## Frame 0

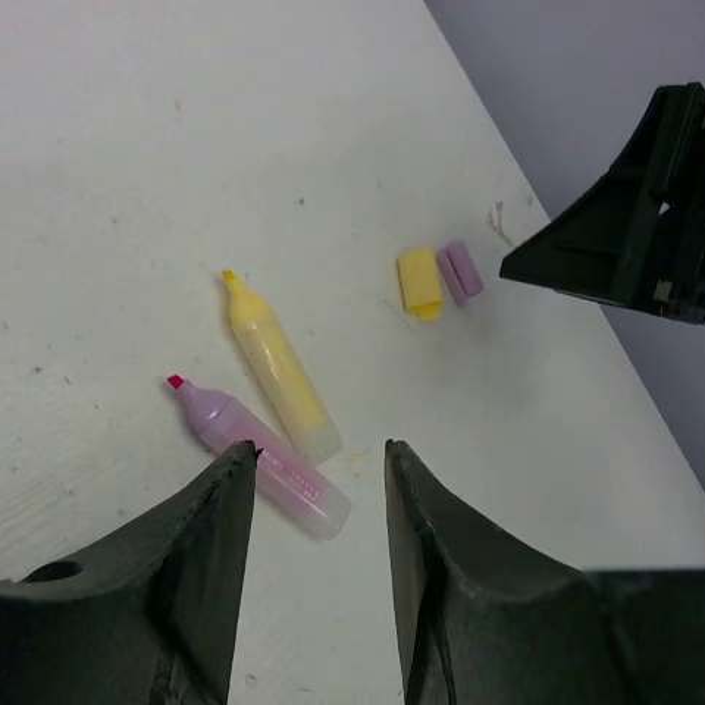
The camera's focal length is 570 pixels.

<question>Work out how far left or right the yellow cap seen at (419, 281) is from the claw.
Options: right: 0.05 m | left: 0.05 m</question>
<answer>right: 0.05 m</answer>
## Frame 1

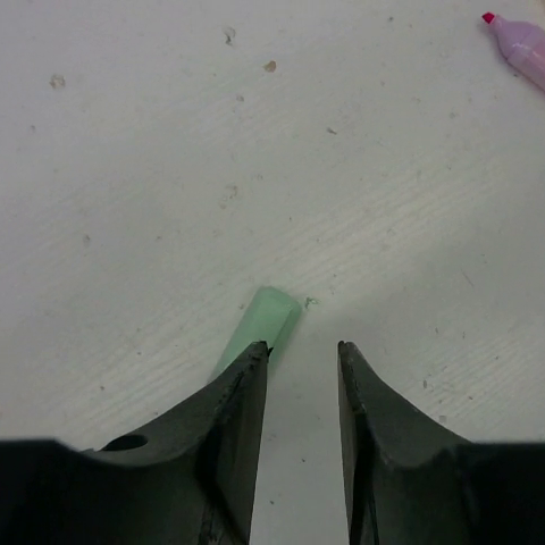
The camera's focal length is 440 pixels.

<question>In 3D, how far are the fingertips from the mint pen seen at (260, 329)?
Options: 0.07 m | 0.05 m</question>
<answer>0.07 m</answer>
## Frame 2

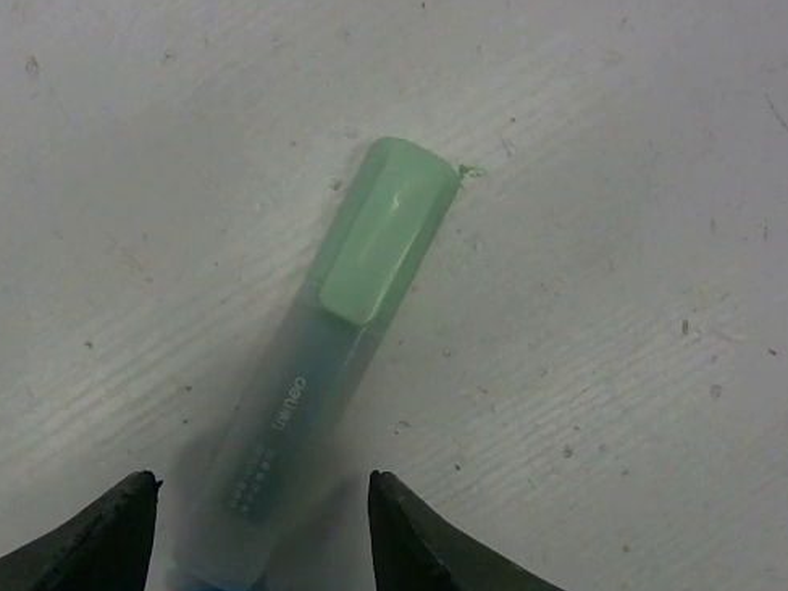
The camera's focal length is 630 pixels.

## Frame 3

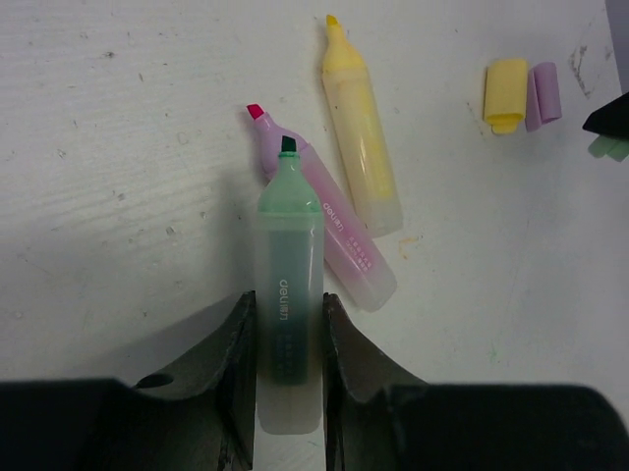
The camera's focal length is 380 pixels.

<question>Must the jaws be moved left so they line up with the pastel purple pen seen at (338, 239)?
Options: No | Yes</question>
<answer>No</answer>
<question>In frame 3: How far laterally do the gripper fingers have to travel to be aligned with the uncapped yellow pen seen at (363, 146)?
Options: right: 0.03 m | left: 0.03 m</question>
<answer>right: 0.03 m</answer>
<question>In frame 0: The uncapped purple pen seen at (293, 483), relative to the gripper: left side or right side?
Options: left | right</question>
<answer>left</answer>
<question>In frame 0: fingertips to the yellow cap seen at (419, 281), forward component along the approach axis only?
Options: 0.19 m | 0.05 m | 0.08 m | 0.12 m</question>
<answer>0.19 m</answer>
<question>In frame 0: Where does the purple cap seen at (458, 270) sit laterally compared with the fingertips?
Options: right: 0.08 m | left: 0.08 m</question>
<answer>right: 0.08 m</answer>
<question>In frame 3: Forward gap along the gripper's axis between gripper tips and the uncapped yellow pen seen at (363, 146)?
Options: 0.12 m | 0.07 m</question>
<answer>0.07 m</answer>
